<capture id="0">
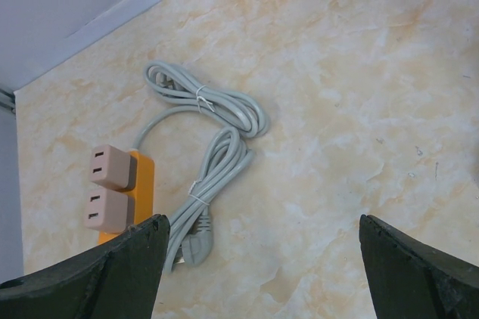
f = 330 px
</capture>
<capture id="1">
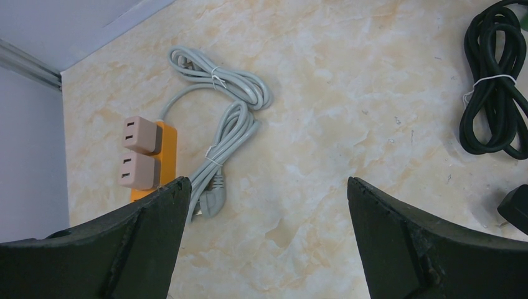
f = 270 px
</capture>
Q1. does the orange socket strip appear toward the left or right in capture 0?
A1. left

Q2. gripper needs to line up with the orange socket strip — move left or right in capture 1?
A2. left

